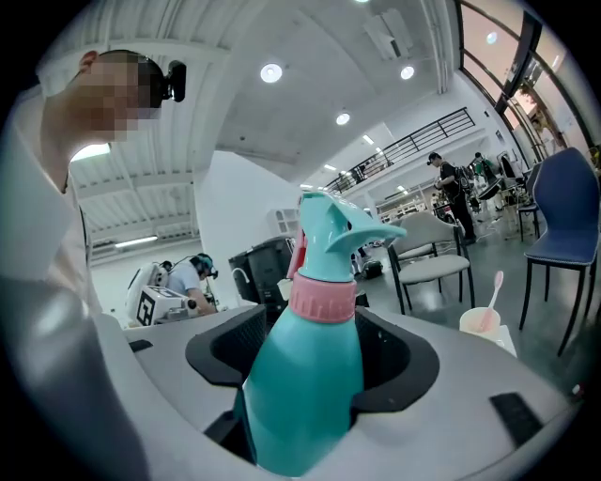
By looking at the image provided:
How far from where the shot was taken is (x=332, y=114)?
438.2cm

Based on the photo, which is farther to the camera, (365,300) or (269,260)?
(269,260)

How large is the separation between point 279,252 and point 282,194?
2402mm

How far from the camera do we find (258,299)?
5.777 ft

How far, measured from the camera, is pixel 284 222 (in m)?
3.21

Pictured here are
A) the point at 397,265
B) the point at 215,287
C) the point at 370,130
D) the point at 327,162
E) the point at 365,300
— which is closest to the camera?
the point at 365,300

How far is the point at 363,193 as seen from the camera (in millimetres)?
5397

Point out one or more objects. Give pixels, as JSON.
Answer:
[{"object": "spray bottle", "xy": [315, 366]}]

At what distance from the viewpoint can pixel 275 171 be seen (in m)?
6.39

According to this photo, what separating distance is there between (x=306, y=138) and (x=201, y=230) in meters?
5.86

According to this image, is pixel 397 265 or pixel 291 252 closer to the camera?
pixel 397 265

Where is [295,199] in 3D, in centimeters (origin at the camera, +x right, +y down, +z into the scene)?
(-30.4, -113.3, 402.3)

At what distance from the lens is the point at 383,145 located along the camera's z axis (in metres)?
5.38

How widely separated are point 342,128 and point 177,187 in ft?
20.43

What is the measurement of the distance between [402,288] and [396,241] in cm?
83.2

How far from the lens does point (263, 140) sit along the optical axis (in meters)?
4.85

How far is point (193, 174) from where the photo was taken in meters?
1.60

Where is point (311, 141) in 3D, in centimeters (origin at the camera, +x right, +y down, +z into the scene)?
(24.2, -436.0, 564.1)
